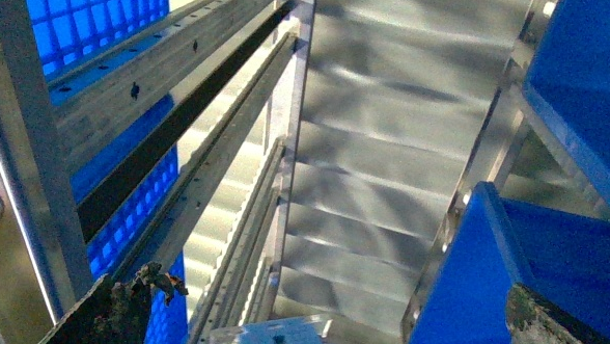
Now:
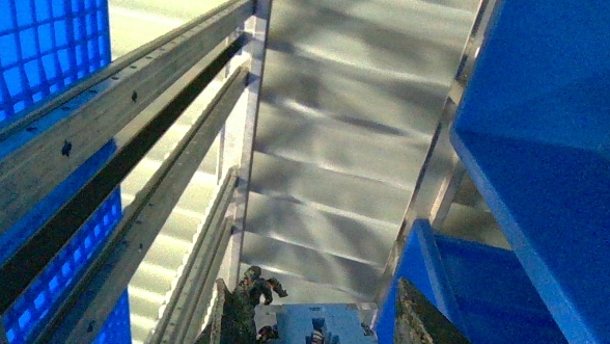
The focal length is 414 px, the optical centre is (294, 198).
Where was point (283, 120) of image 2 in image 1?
[331, 88]
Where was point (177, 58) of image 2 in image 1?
[234, 12]
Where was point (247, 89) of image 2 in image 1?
[295, 56]
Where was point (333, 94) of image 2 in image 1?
[384, 59]
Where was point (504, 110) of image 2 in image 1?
[587, 59]
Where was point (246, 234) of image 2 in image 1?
[292, 205]
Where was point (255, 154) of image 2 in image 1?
[302, 123]
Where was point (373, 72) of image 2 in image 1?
[428, 34]
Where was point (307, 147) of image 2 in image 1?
[356, 116]
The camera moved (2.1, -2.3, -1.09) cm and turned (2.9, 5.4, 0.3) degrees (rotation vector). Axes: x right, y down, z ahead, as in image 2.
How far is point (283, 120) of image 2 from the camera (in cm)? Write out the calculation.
In image 1: (331, 88)
Lens distortion: small
With the camera's turn undone = (331, 88) rotated by (-2.9, -5.4, -0.3) degrees = (291, 110)
Parallax in y = 110 - 120 = -10 px
Pixels from centre = 110 - 198 = -88 px
Depth = (focal length * move down - pixels from centre * move ahead) / parallax = (414 * (-2.3) - (-88) * (-1.09)) / (-10) = (-952.2 - 95.92) / (-10) = -1048.12 / (-10) = 104.8 cm
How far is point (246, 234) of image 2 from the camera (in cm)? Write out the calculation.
In image 1: (292, 205)
Lens distortion: small
With the camera's turn undone = (292, 205) rotated by (-2.9, -5.4, -0.3) degrees = (253, 226)
Parallax in y = 226 - 234 = -8 px, too small to triangulate
Depth by eye: about 123.6 cm
